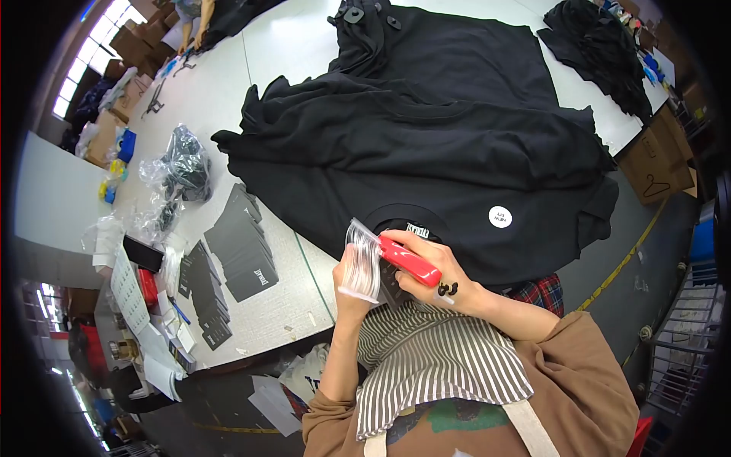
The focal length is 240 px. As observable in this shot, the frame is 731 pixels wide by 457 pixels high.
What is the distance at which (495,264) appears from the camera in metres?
0.322

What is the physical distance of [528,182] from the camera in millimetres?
334

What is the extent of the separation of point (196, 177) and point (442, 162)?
1.825 feet

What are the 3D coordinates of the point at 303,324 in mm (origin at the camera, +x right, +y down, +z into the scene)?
(-141, 186, 421)

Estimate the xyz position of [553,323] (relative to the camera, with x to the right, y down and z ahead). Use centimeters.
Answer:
(29.3, 15.4, 28.0)

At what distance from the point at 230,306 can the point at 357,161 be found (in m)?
0.434

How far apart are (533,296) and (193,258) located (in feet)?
3.221

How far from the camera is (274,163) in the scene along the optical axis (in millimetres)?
397

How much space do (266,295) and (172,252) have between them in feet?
1.297

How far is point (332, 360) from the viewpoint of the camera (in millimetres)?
335

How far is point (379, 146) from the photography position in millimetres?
372

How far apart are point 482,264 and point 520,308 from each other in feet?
0.309

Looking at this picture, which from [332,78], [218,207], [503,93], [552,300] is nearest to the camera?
[332,78]

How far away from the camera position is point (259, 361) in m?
1.216

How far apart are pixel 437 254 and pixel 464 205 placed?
0.115 metres

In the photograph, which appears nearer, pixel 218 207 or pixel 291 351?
pixel 218 207

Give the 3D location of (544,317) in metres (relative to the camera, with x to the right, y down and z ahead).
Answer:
(0.271, 0.139, 0.282)

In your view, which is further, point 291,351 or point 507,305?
point 291,351

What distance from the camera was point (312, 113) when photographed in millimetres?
350

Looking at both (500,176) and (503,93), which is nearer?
(500,176)

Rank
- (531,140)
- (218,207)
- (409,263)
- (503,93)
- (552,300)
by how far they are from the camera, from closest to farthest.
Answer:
(409,263) → (531,140) → (503,93) → (218,207) → (552,300)

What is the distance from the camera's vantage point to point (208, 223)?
50.9 cm

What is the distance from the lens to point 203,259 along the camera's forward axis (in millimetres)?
475
